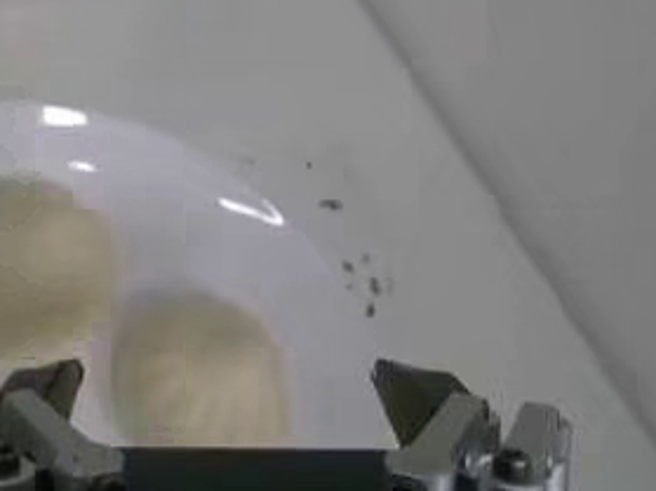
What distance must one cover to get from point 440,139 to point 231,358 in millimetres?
284

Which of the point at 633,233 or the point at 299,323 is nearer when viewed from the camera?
the point at 299,323

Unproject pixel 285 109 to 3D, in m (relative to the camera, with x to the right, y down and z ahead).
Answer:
(-0.029, -0.090, 0.508)

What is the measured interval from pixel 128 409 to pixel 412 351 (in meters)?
0.185

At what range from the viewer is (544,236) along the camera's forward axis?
0.574m

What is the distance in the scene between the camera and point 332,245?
469 millimetres

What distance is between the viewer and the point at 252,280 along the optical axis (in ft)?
1.327

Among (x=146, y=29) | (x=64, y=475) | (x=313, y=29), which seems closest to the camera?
(x=64, y=475)

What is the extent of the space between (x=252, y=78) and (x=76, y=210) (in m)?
0.194

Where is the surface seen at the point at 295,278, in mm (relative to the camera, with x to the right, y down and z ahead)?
(-19, 17, 414)

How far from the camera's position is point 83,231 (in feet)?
1.135

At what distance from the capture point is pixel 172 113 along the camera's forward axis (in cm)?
44.9

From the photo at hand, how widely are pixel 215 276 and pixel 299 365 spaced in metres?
0.062

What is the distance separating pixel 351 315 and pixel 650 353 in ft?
0.747

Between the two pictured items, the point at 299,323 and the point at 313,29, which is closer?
the point at 299,323

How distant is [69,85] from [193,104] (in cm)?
8.0

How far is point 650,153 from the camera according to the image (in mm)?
510

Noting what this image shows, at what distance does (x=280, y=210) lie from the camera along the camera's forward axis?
45.8cm

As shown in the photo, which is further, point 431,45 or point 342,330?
point 431,45

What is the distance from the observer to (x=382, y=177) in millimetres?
527

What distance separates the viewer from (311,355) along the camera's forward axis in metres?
0.403

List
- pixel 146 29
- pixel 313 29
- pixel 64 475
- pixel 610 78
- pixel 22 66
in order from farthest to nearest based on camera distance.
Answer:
pixel 313 29 > pixel 610 78 > pixel 146 29 > pixel 22 66 > pixel 64 475

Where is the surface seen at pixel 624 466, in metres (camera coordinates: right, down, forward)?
(0.177, 0.134, 0.517)
